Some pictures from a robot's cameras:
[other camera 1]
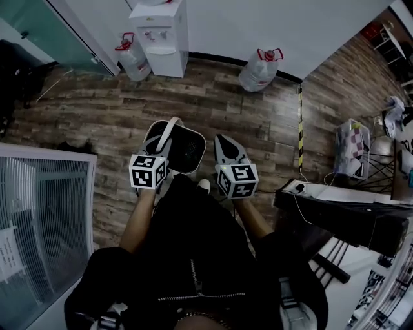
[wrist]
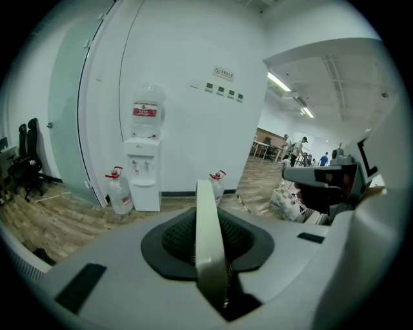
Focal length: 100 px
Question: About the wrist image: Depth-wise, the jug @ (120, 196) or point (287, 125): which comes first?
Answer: jug @ (120, 196)

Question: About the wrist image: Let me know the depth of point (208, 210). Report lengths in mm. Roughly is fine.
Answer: 94

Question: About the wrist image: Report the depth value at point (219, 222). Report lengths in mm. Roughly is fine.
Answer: 85

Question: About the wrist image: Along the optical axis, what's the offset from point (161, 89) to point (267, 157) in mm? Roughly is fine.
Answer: 3939

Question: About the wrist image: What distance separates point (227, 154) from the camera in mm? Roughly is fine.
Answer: 1227

